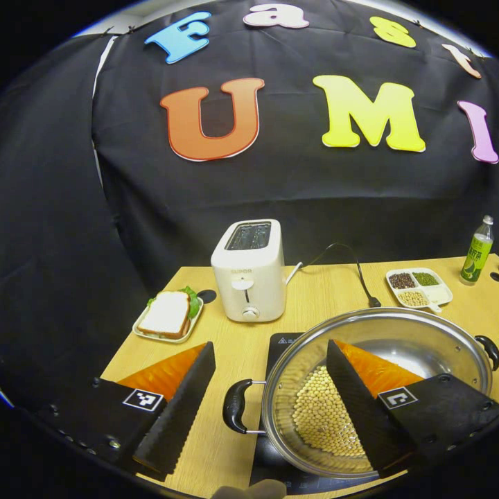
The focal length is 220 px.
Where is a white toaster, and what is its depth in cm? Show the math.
Position in the image: (246, 257)
Endpoints: (215, 274), (282, 268)
Apparent size = √((282 - 215)² + (274 - 268)²) = 67 px
Real size ≈ 11.6 cm
Distance from the camera = focal length × real size / apparent size = 220 × 11.6 / 67 = 38.1 cm
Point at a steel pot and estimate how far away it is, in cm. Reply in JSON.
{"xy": [409, 337], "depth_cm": 24.8}
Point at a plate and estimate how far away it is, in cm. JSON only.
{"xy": [437, 292], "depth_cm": 41.5}
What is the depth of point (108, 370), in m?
0.27
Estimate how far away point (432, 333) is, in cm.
22.9
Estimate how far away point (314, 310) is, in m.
0.44
